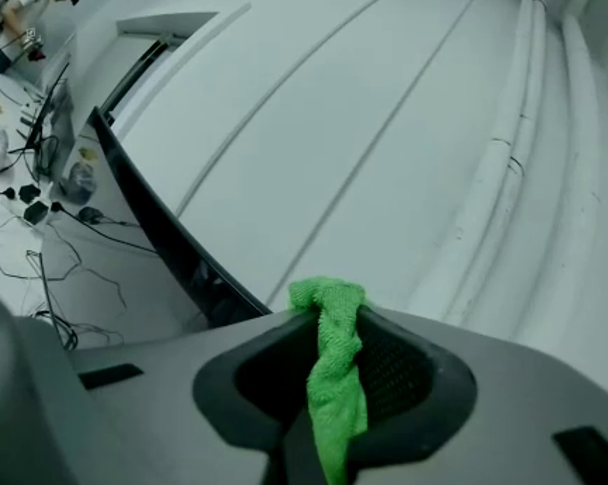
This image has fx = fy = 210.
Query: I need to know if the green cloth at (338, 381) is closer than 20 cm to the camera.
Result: Yes.
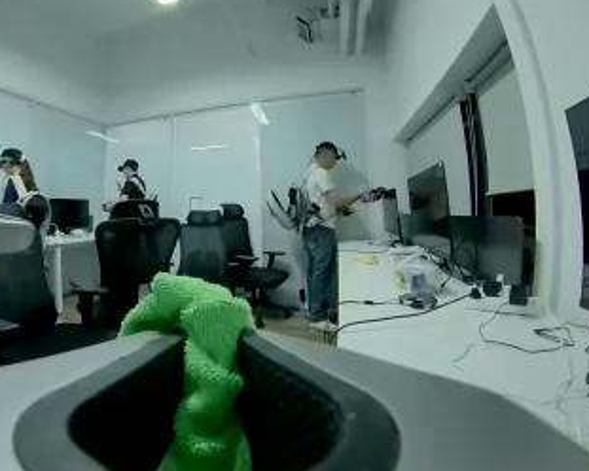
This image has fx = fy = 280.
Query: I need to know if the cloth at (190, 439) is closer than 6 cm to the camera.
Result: No.
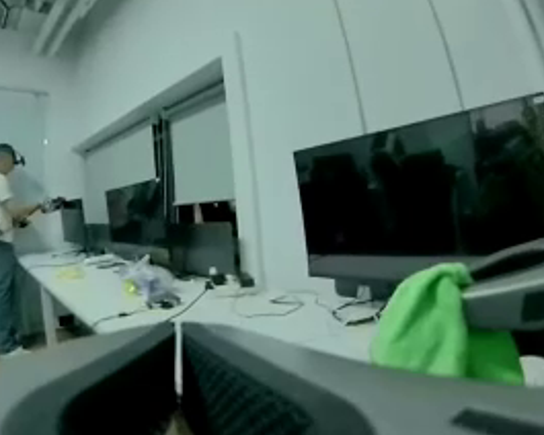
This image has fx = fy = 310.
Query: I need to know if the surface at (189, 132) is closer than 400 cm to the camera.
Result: Yes.
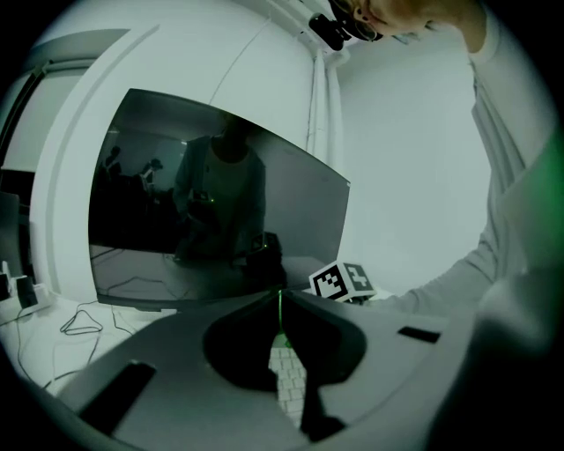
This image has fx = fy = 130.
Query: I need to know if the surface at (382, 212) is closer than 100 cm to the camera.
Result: Yes.
